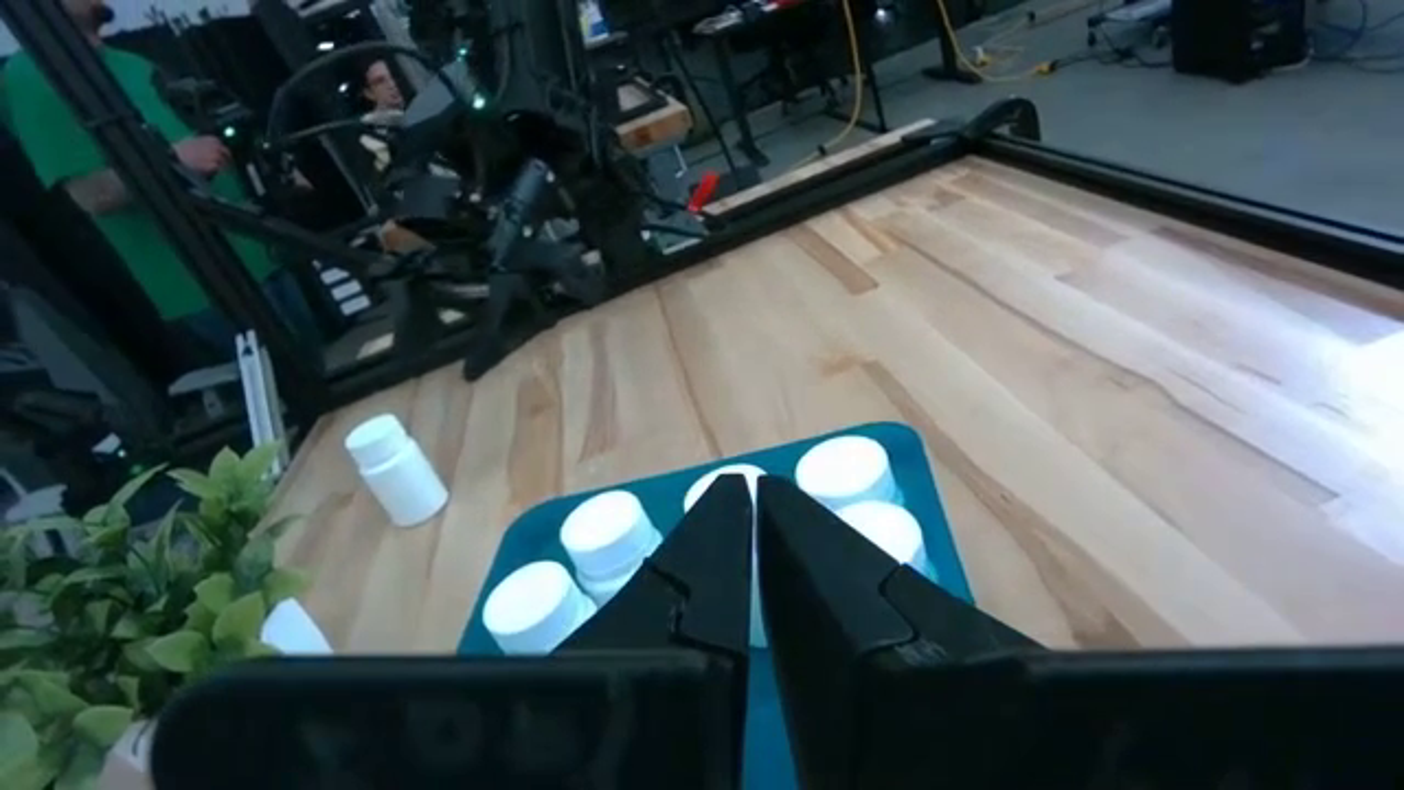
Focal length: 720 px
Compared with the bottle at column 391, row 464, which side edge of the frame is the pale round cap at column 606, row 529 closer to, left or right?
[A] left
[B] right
B
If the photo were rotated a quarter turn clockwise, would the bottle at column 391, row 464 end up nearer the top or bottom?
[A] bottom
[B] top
B
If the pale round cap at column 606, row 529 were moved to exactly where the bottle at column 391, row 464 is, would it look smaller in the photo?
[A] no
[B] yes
B
